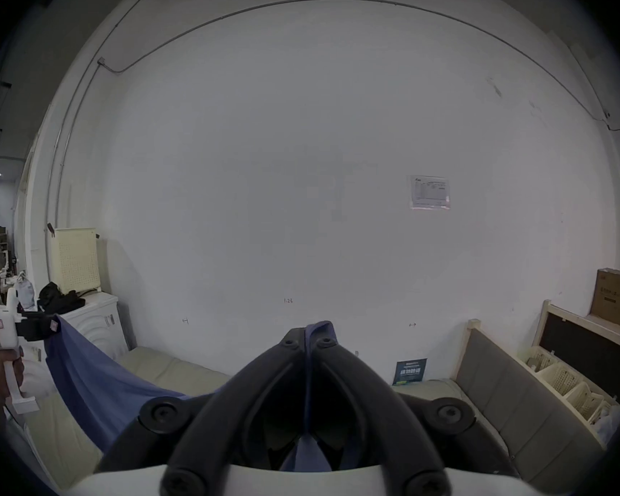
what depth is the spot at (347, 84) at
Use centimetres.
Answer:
Roughly 83.0 cm.
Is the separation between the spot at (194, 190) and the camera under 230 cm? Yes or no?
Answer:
Yes.
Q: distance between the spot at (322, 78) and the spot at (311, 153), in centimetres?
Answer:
Roughly 47.1 cm.
